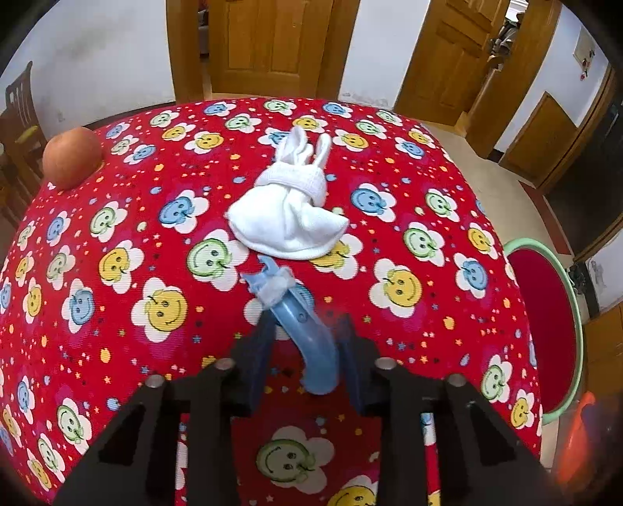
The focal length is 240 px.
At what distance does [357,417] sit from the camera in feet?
0.338

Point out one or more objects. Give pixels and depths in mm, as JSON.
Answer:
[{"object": "crumpled white sock", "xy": [290, 217], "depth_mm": 127}, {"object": "bench", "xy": [116, 311], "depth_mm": 111}]

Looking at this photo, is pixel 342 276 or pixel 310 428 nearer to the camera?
pixel 310 428

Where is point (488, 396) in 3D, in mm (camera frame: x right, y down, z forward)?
(124, 96, 110)

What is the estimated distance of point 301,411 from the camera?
10.2 centimetres

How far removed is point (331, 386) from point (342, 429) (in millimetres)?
26

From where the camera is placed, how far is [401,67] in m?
0.955

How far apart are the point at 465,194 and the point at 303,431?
0.258 m

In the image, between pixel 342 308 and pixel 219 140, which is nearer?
pixel 342 308

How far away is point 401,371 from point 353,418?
0.179 ft

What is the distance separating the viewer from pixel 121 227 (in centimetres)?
14.0

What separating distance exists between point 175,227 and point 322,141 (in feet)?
0.369

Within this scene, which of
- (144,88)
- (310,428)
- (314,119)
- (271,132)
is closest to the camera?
(310,428)

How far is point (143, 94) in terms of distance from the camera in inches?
37.10

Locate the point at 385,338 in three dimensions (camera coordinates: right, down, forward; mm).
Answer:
(44, 46, 127)

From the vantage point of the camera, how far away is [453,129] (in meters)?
1.616

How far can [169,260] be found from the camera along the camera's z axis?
0.133 metres

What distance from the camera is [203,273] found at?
0.434ft
